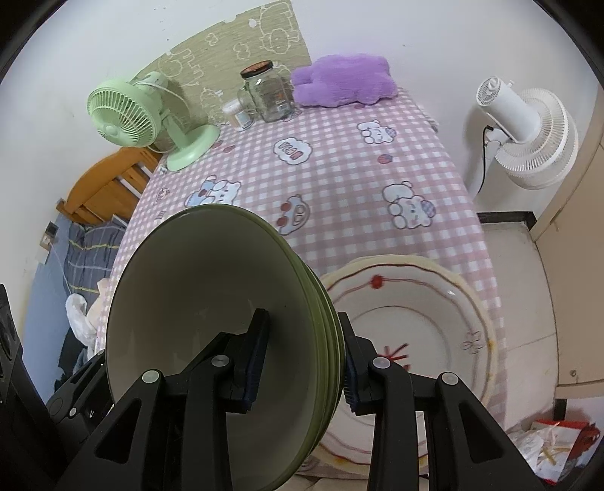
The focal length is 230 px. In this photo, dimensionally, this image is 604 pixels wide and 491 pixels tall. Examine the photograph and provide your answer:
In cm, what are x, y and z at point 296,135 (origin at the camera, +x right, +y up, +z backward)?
(-0.6, 24.1, -41.0)

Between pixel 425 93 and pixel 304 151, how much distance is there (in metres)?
0.407

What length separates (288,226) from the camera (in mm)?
313

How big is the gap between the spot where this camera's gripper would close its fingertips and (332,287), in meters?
0.080

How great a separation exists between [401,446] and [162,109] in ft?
2.165

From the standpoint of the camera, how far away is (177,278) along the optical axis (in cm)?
11.9

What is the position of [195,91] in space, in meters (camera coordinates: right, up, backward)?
(-0.280, 0.448, -0.457)

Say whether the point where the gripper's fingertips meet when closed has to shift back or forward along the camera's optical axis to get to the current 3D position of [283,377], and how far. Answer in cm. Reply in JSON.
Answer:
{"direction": "back", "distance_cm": 2.3}

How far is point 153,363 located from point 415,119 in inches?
19.97

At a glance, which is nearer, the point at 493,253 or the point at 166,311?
the point at 166,311

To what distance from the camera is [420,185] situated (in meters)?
0.281

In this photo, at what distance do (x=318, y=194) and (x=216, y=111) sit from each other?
0.458m

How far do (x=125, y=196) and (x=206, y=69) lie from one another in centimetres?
69.3

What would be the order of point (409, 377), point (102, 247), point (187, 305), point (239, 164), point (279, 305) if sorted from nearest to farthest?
point (409, 377) → point (279, 305) → point (187, 305) → point (239, 164) → point (102, 247)

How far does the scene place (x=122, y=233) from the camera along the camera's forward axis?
0.866 meters

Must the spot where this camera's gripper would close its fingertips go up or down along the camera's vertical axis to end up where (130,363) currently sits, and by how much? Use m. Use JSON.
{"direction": "down", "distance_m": 0.025}

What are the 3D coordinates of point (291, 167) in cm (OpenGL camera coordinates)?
(-1.4, 15.2, -36.7)

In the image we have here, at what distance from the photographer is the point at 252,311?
0.394 feet

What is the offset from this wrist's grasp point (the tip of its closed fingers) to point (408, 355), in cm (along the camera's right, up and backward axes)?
(9.6, -5.0, -5.0)

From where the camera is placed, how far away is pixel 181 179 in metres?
0.471

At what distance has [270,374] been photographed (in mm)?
110

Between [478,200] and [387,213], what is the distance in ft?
2.796

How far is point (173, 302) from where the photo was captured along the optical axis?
0.123m

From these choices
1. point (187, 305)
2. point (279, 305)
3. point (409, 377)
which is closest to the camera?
point (409, 377)

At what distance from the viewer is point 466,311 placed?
0.158 meters

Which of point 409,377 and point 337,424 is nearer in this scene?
point 409,377

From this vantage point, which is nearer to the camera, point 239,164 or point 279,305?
point 279,305
